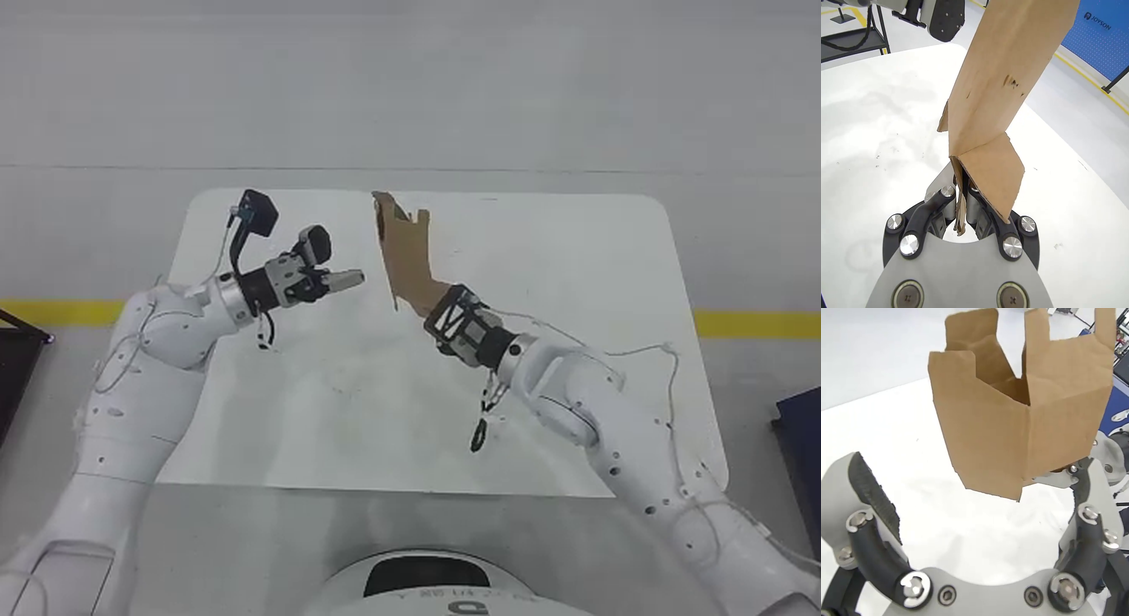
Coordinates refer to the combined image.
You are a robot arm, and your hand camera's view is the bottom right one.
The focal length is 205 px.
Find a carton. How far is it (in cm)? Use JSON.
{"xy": [1017, 412], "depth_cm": 15.9}
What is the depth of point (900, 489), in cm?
33.7
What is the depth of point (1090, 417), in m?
0.185
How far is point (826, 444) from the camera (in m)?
0.323
